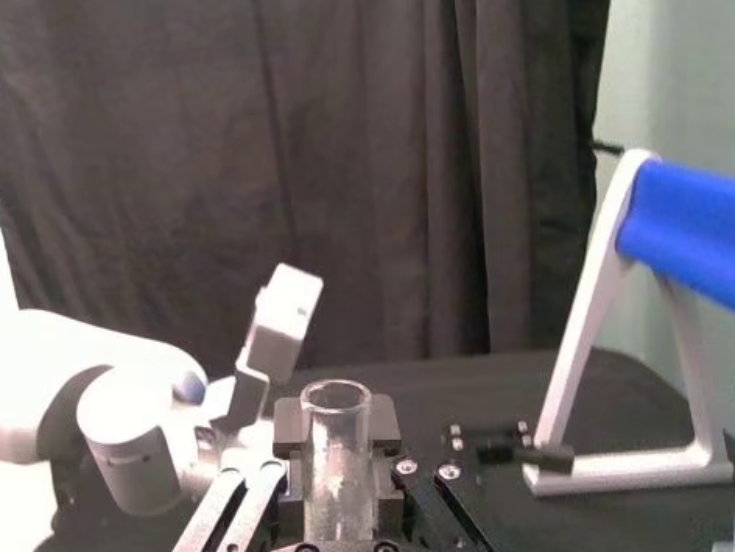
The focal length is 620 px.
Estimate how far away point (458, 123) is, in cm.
95.4
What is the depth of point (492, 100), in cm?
82.9
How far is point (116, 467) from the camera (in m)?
0.37
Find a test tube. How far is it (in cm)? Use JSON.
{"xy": [338, 482], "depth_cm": 14.3}
